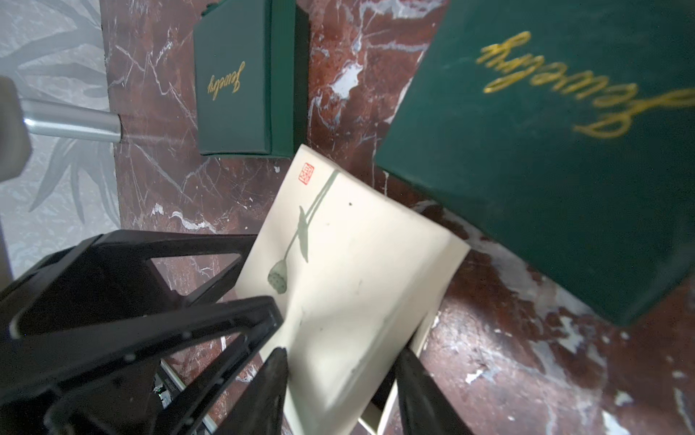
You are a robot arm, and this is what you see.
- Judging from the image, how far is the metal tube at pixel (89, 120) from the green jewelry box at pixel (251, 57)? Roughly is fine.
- 0.44 m
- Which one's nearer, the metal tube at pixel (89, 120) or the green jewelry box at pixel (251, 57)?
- the green jewelry box
